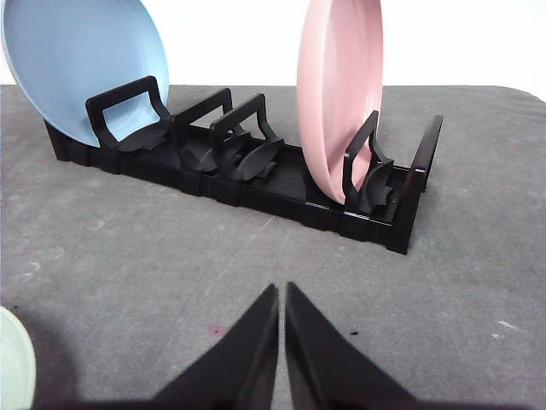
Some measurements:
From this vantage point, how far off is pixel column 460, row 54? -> Maybe 0.671m.
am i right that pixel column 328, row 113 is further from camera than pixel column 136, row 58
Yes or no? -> no
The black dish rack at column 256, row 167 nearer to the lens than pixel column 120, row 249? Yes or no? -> no
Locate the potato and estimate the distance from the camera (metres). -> I can't see the potato here.
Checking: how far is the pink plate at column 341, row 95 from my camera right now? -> 0.373m, roughly.
